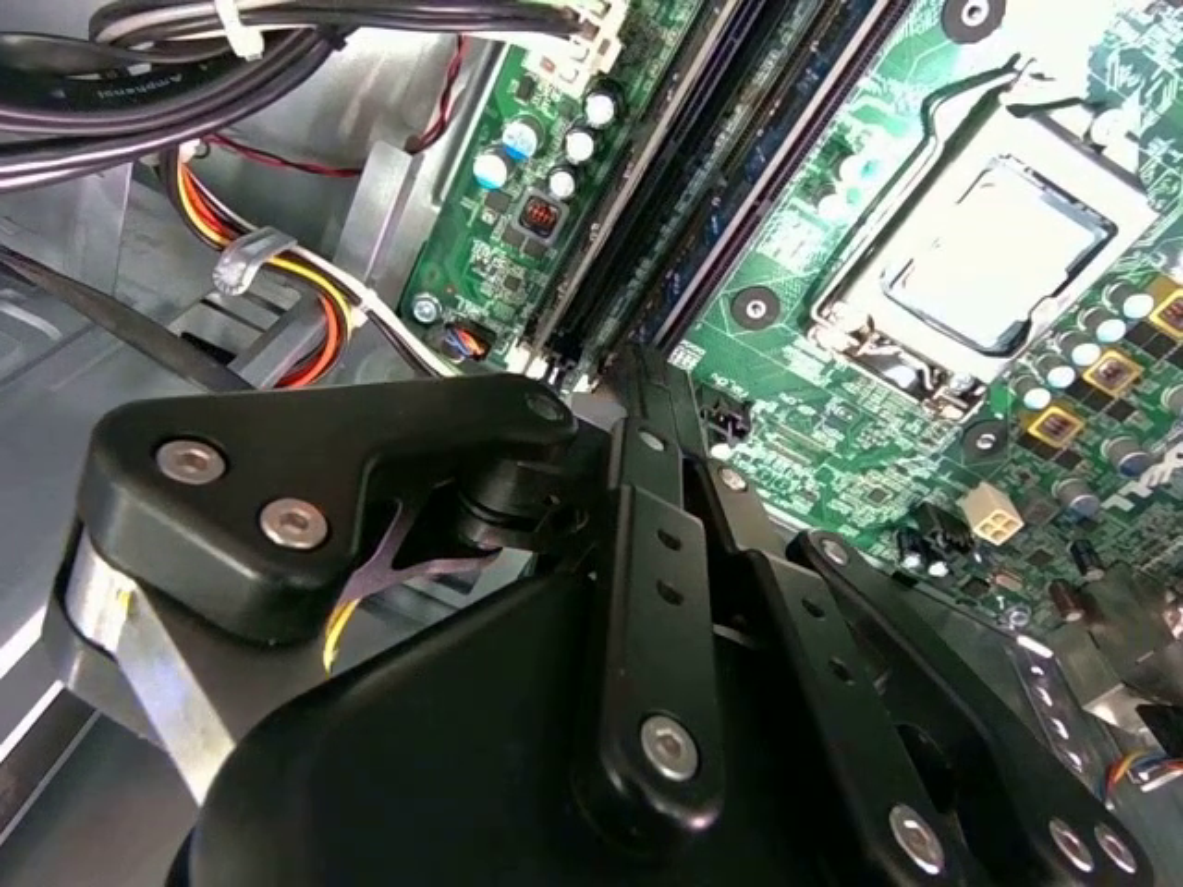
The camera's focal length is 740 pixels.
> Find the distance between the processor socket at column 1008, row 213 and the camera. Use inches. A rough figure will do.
6 in
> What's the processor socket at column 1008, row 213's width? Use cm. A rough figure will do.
5 cm
